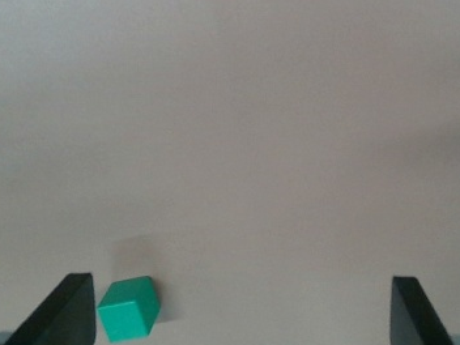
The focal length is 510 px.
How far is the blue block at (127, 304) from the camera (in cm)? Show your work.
Actual span ≈ 6.7 cm
Opposite edges: (123, 281), (134, 339)
Span in the image = √((134 − 123)² + (339 − 281)²) = 59 px
Distance = focal length × actual span ÷ span in the image = 510 × 6.7 ÷ 59 = 57.9 cm
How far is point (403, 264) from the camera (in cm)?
59.1
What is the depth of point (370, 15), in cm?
52.0
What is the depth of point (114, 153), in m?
0.570
